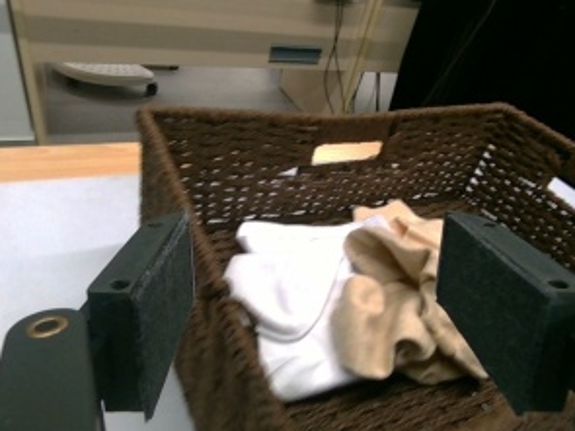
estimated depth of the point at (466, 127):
45 cm
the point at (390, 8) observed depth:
166 cm
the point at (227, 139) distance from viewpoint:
34 cm
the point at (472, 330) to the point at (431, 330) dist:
22 cm
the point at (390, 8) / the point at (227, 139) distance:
159 cm
